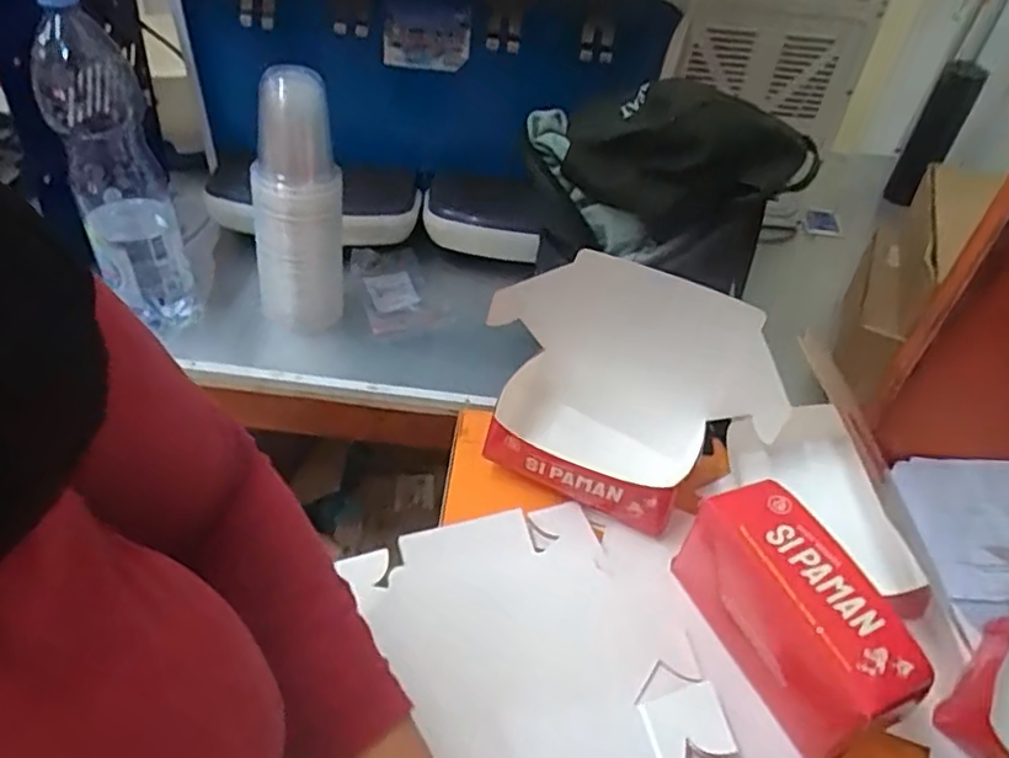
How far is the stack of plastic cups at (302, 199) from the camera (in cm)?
76.8
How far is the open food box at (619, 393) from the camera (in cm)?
65.1
